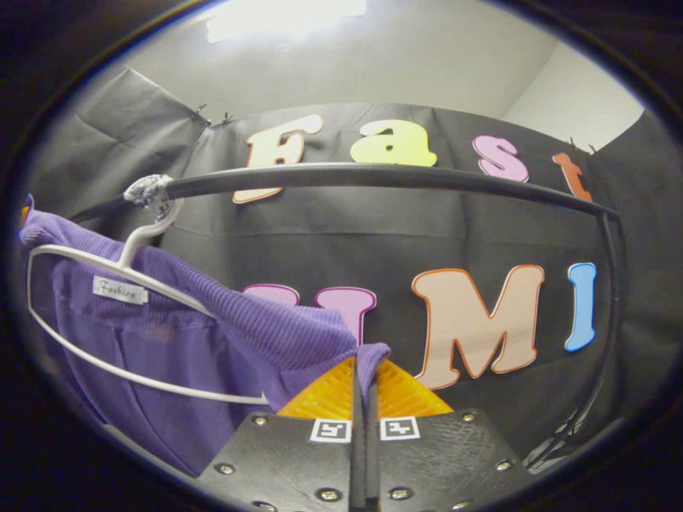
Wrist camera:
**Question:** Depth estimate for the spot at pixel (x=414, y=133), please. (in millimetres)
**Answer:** 568

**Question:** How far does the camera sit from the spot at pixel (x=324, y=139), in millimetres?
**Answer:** 591

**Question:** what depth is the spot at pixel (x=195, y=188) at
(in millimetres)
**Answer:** 136

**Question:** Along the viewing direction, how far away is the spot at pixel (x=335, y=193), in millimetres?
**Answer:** 515

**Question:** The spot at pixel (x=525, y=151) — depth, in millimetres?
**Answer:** 532

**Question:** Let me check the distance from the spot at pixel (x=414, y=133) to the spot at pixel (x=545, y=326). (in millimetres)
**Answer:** 704

